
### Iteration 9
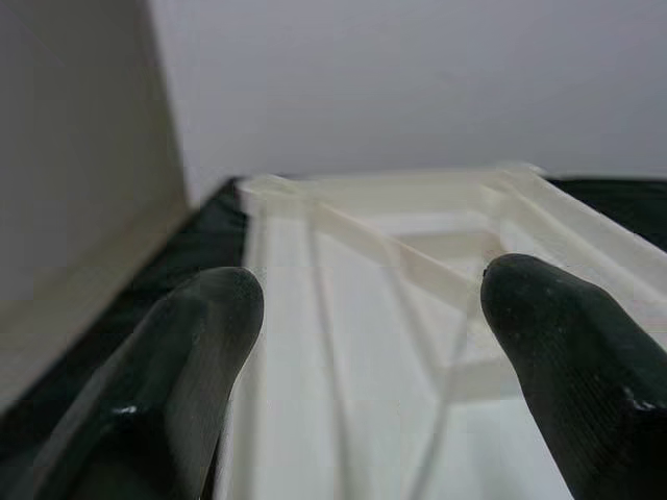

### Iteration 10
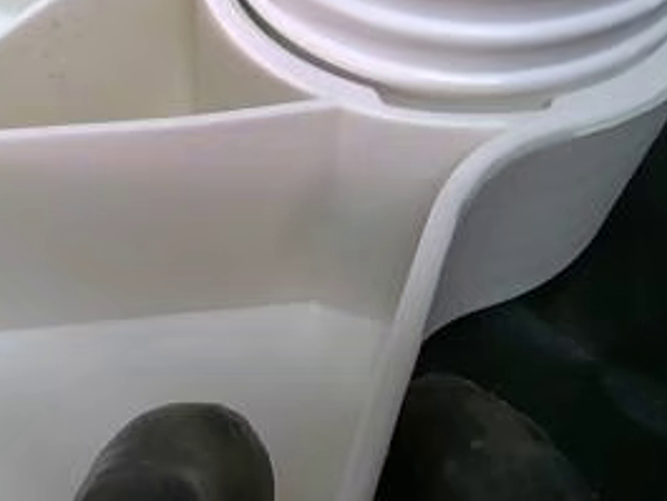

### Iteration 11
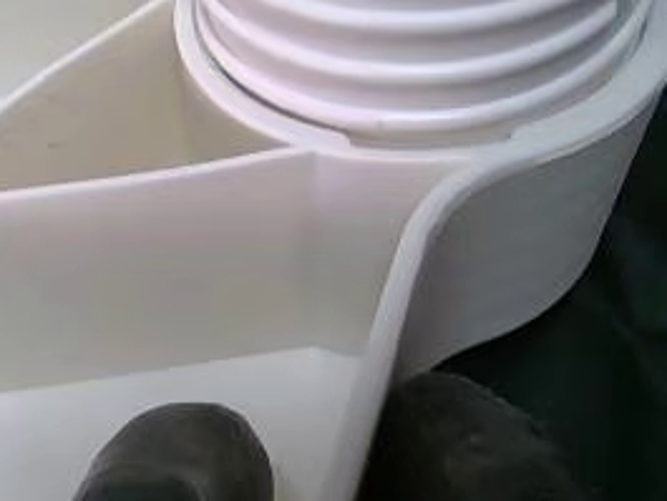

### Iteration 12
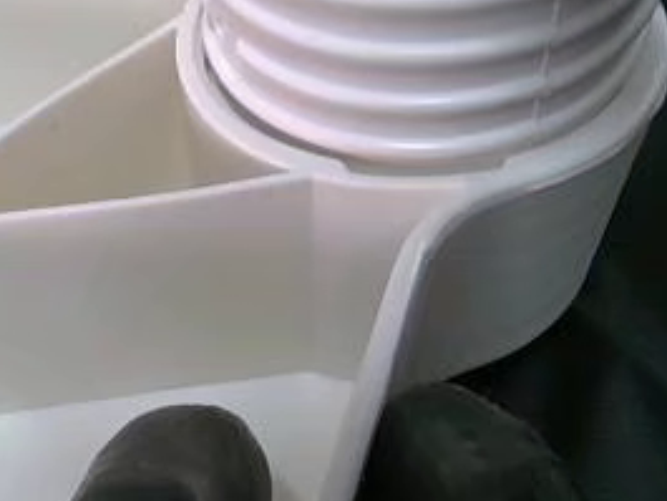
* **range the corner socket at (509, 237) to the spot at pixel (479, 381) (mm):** 27
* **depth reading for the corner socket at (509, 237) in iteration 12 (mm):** 118
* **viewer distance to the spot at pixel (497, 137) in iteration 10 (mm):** 108
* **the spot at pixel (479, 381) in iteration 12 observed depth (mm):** 138
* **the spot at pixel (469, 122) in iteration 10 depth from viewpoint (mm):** 110
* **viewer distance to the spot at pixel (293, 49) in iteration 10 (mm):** 114
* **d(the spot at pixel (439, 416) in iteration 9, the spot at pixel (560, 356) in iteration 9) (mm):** 155
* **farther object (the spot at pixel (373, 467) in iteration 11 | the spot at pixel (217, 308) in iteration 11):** spot at pixel (217, 308) in iteration 11
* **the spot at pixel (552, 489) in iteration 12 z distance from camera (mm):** 73
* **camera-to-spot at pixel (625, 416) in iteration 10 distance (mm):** 123
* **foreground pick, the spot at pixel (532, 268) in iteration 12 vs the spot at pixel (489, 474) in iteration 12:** spot at pixel (489, 474) in iteration 12
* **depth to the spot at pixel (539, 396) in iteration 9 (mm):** 78
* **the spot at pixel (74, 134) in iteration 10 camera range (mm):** 112
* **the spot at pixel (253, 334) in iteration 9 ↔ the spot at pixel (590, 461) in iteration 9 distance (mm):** 68
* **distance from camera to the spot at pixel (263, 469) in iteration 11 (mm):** 87
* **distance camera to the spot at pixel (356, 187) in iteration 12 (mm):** 115
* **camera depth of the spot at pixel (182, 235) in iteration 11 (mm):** 118
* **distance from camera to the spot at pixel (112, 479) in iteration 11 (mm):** 73
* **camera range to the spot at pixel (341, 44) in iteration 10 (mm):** 110
